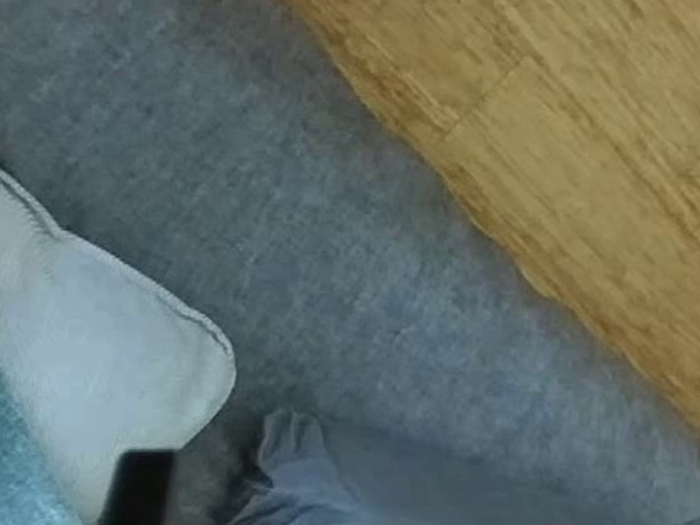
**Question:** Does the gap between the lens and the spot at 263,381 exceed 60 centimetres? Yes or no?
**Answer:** Yes

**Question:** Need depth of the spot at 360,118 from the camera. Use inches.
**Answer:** ~40.1 inches

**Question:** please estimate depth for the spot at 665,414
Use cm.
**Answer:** ~115.9 centimetres

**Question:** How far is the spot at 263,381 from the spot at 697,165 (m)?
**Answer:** ~0.807 metres

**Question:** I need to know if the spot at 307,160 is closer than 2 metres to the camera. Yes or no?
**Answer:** Yes

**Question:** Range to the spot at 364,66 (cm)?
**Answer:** ~140.0 centimetres

